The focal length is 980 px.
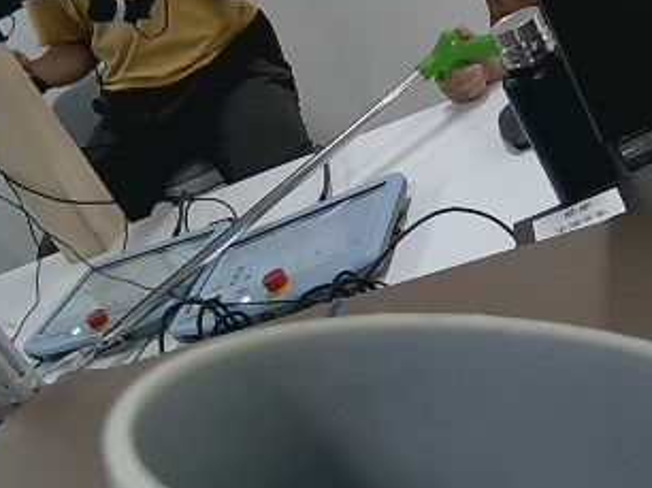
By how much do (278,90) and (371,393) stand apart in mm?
1841

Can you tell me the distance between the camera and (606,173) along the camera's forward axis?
896mm

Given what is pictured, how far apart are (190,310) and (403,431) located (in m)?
1.10

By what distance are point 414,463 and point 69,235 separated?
5.487 ft

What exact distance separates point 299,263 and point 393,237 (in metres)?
0.12

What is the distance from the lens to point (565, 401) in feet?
0.48

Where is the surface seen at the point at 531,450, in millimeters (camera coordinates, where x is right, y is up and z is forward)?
(31, -31, 149)

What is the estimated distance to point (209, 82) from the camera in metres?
1.99

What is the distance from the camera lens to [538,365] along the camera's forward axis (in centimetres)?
14.7

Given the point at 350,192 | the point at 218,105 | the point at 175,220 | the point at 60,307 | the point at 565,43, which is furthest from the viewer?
the point at 218,105

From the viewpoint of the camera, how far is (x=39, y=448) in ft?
3.07

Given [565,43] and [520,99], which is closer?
[565,43]

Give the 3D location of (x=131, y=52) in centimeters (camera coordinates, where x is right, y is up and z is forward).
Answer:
(-39.6, 39.0, 200.2)

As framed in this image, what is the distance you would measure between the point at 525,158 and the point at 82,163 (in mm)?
896

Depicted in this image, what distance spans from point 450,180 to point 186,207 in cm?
59.5

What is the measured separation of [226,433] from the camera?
14.2 centimetres

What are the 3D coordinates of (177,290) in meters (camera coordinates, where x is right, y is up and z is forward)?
(-0.195, -0.062, 1.307)

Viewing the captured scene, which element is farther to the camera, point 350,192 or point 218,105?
point 218,105

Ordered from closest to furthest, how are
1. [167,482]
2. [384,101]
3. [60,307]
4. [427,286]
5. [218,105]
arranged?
[167,482] → [427,286] → [384,101] → [60,307] → [218,105]

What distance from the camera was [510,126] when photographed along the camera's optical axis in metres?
1.22

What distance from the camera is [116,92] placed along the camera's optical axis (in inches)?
81.03

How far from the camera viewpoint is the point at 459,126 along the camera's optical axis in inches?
54.34

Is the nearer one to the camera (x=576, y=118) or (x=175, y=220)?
(x=576, y=118)
